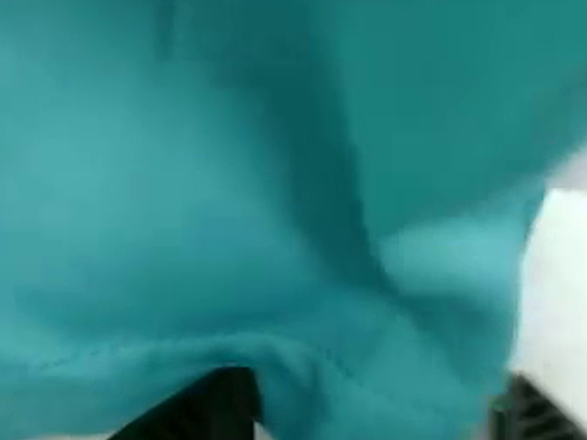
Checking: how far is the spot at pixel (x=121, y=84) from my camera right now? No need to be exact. Around 5 in.
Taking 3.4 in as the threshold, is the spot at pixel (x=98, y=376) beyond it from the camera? Yes.
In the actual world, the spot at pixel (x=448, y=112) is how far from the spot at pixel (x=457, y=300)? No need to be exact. Around 1 in.
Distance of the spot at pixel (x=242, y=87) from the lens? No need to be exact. Around 5 in.
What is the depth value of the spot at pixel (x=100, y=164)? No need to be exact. Around 5 in.
